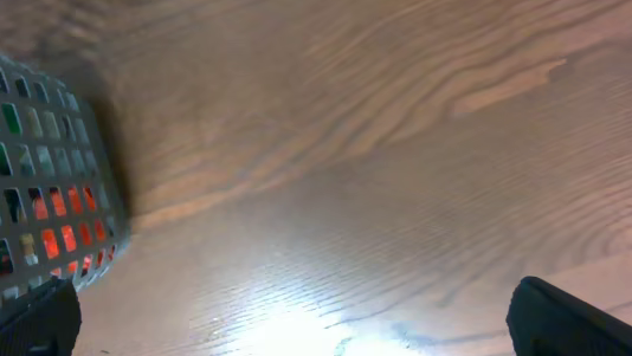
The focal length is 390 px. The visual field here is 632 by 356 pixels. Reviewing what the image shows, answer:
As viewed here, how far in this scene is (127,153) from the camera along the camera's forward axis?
43.4cm

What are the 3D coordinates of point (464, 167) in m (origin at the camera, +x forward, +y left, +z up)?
(0.396, -0.150, 0.011)

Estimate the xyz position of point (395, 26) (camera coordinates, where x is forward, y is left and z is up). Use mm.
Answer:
(397, -82, 157)

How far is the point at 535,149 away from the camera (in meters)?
0.388

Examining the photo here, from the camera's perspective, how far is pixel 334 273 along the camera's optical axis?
0.414 meters

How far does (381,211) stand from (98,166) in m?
0.305

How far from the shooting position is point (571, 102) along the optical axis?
15.08 inches

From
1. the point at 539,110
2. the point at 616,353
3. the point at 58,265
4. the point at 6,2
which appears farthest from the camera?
the point at 6,2

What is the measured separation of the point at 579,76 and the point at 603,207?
13.0 cm

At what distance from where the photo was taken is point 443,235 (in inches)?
15.78

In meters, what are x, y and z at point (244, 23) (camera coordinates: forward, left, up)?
(0.413, 0.078, 0.170)

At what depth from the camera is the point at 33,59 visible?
1.449 feet

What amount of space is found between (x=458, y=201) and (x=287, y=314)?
0.715 ft

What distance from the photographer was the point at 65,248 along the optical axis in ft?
1.027

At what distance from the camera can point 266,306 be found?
0.423 metres

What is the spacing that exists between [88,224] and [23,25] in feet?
0.920

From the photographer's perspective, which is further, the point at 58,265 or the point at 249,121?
the point at 249,121

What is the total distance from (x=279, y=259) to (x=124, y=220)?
0.182m

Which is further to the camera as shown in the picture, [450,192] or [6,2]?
[6,2]

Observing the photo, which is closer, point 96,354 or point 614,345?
point 614,345

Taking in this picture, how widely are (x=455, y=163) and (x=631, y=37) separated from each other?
20.2cm

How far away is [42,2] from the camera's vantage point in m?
0.438

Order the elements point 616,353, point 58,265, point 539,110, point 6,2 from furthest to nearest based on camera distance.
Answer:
point 6,2
point 539,110
point 58,265
point 616,353
